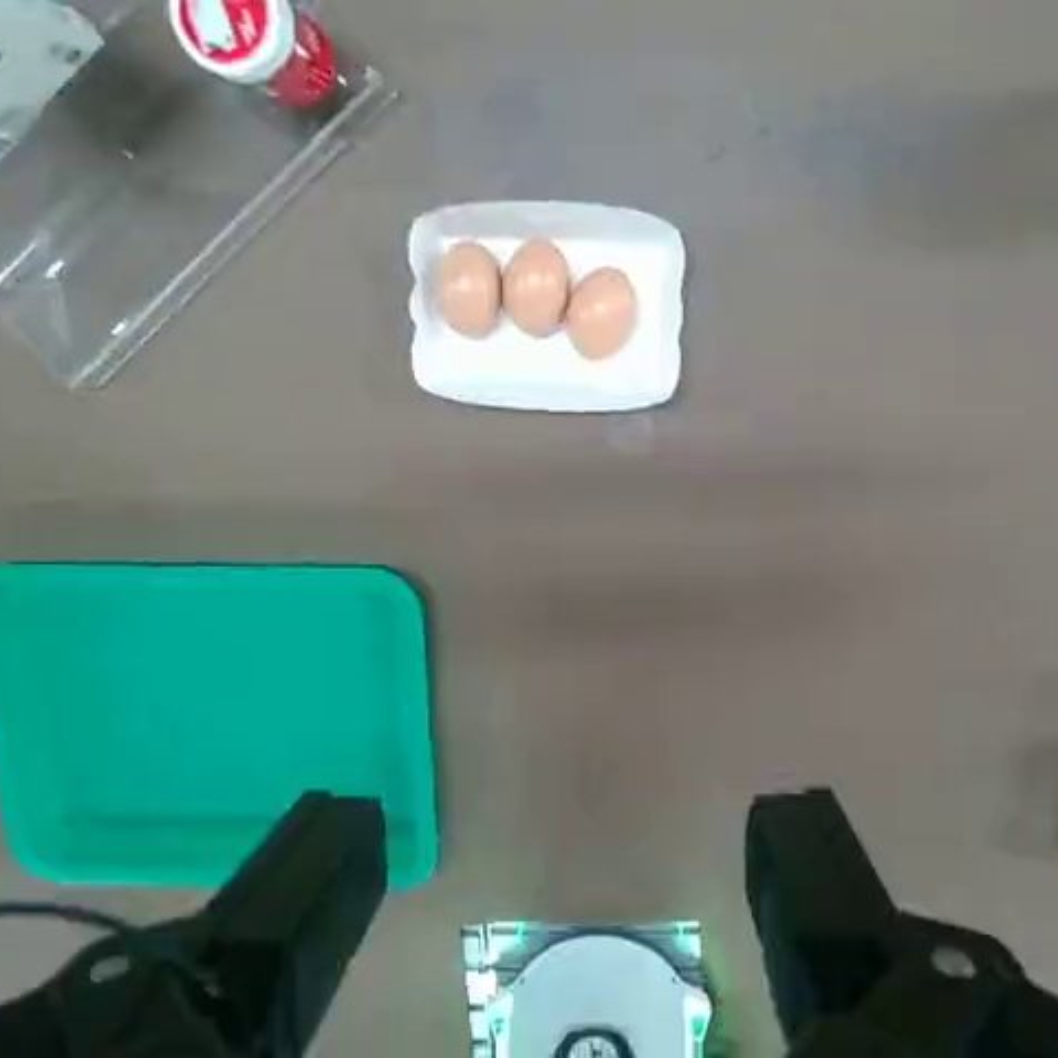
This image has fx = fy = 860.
I'm wondering whether the egg box is less wide than 0.082 meters.
A) No
B) Yes
A)
Please report the distance between the lens and the egg box.
A) 1.063 meters
B) 0.568 meters
B)
